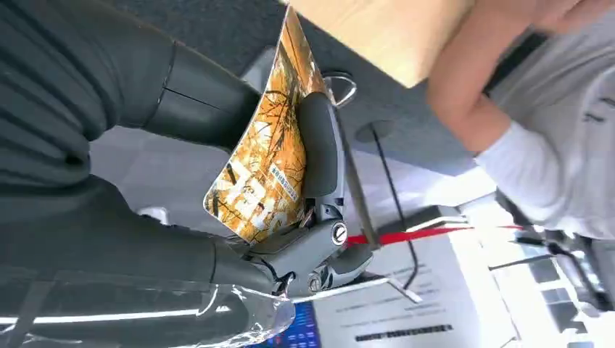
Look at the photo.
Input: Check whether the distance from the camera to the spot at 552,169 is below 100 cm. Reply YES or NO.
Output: YES
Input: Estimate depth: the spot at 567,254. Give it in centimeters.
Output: 156.8
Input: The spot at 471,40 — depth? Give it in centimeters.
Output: 45.5
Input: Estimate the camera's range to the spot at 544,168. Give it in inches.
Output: 22.8
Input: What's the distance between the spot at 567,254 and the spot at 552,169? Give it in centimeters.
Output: 137.0
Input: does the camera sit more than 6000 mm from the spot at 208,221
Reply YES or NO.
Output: NO
